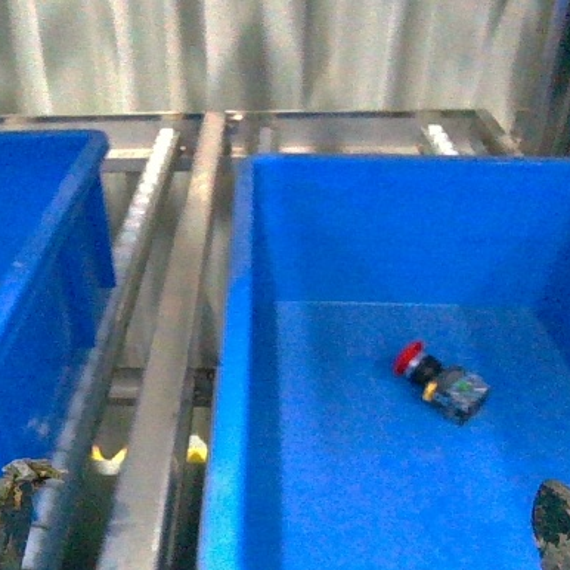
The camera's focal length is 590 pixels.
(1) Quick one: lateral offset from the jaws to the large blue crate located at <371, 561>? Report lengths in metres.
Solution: Right by 0.090 metres
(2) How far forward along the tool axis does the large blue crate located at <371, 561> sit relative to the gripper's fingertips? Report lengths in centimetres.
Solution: 22.1 centimetres
